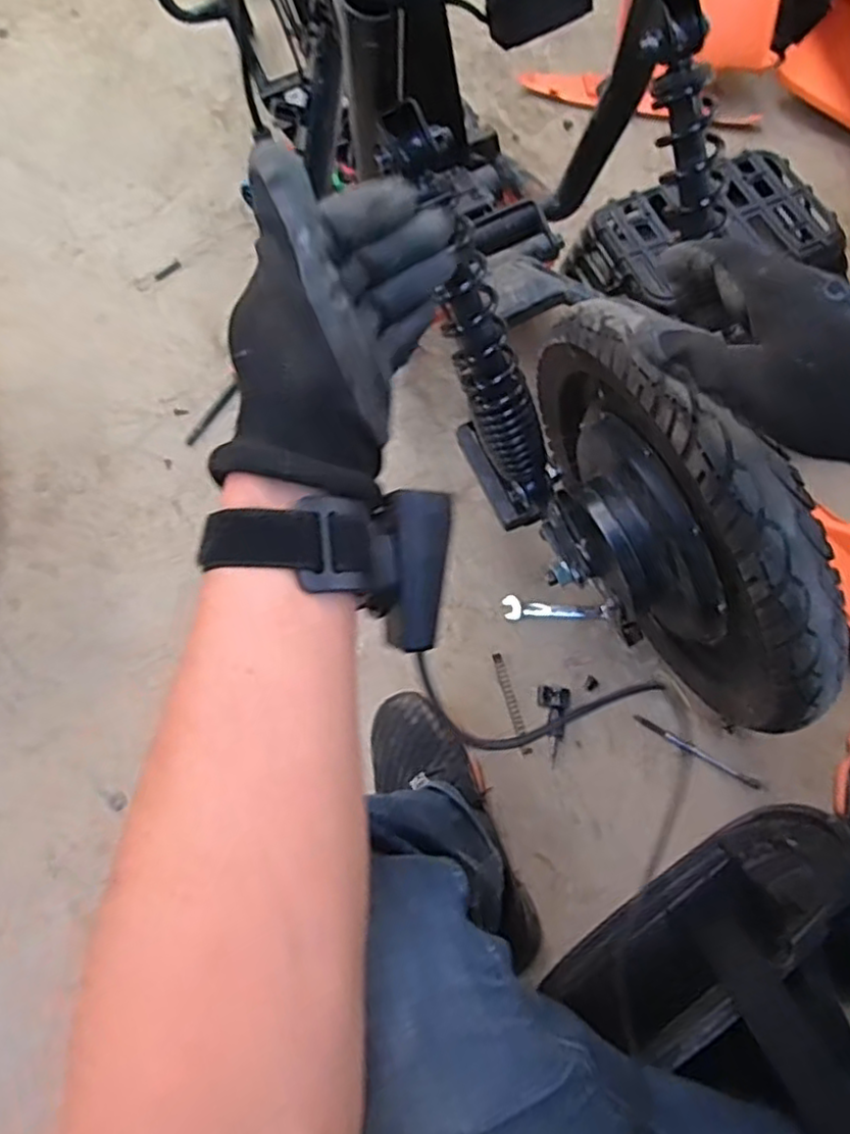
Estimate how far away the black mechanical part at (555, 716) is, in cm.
73.0
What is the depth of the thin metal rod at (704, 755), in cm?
72.4
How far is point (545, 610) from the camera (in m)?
0.778
